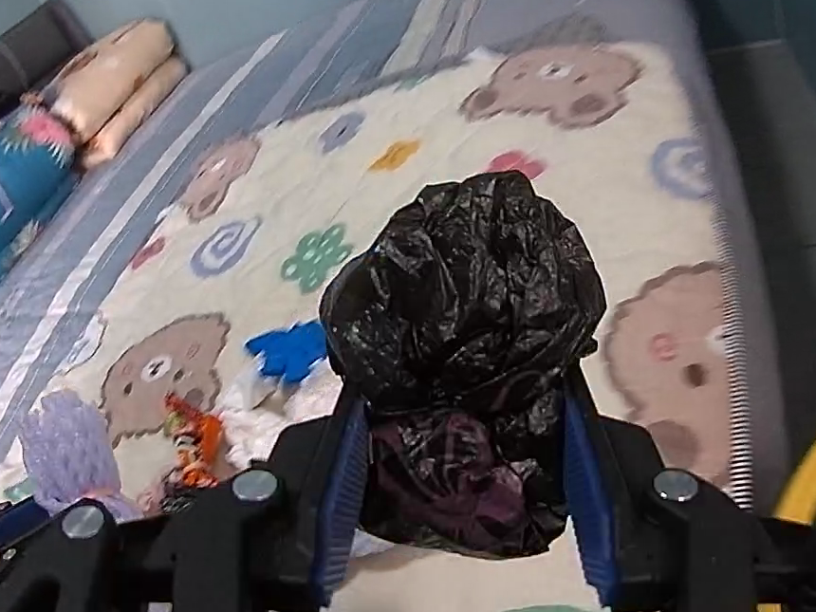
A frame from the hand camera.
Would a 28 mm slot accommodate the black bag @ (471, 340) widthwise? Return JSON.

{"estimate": false}

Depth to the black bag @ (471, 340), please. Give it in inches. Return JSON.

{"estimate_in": 4.3}

